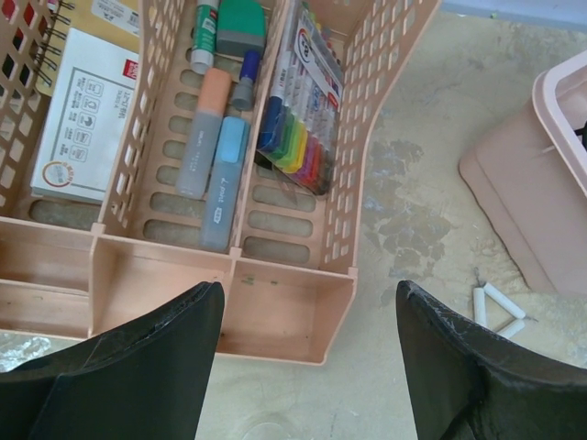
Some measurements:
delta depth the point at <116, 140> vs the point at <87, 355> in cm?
21.2 centimetres.
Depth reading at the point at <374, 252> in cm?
36.9 centimetres.
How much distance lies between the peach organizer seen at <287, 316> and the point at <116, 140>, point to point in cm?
18.9 centimetres.
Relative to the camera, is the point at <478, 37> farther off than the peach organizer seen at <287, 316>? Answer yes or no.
Yes.
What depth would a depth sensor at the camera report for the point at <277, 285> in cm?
33.8 centimetres.
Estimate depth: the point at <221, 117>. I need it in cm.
34.6 centimetres.
